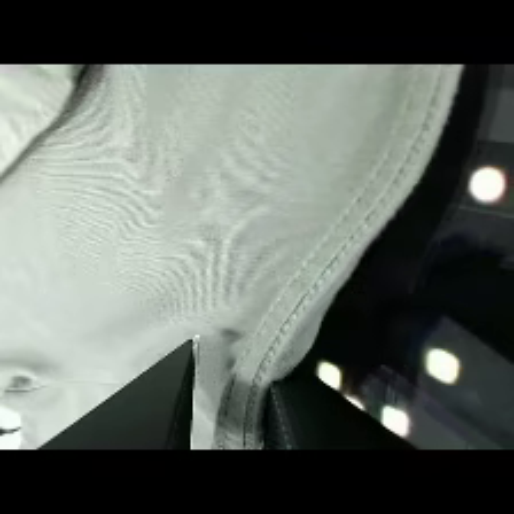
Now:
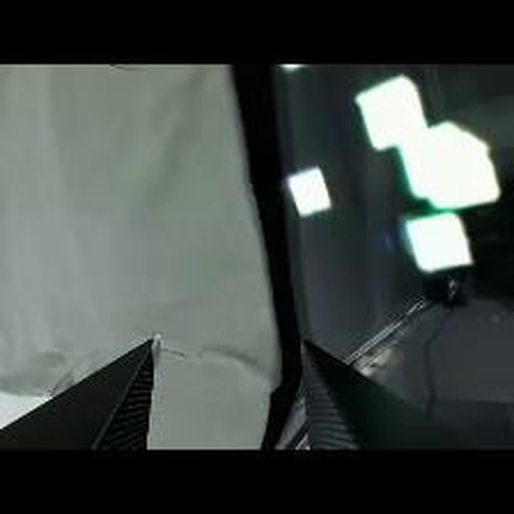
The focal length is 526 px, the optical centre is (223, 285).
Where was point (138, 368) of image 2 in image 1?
on the gripper
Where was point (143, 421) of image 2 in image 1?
on the gripper
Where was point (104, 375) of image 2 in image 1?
on the gripper
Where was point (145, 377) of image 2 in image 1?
on the gripper
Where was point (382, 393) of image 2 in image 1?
on the gripper
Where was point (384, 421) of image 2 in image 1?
on the gripper
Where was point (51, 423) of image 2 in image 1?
on the gripper
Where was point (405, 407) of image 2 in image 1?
on the gripper
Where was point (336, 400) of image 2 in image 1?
on the gripper
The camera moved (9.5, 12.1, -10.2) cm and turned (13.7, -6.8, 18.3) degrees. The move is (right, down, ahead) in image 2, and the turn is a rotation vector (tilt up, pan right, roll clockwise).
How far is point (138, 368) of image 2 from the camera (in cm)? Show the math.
Match in image 1: it moves with the camera, so can't triangulate
Depth by eye ~ 17.1 cm
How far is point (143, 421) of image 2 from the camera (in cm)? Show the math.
Match in image 1: it moves with the camera, so can't triangulate
Depth by eye ~ 18.1 cm
